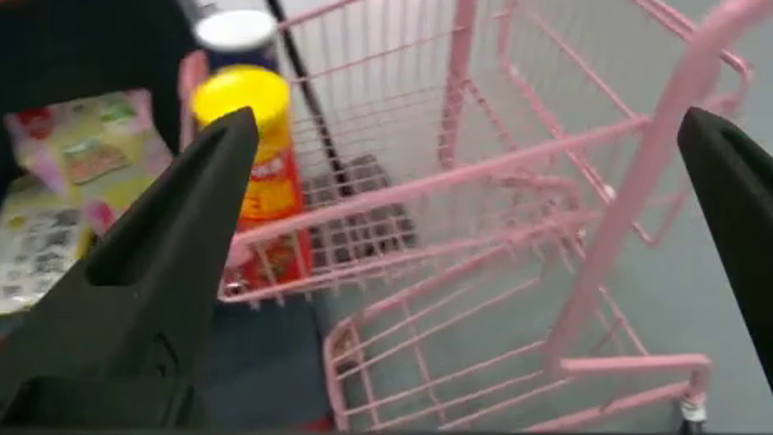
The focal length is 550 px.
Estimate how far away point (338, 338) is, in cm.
103.7
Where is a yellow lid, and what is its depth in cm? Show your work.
Location: (245, 86)
Edge pixels: (196, 91), (289, 102)
Apparent size = √((289 − 196)² + (102 − 91)²) = 94 px
Real size ≈ 6.7 cm
Depth = focal length × real size / apparent size = 550 × 6.7 / 94 = 39.2 cm
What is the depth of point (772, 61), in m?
1.64
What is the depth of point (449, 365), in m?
1.03
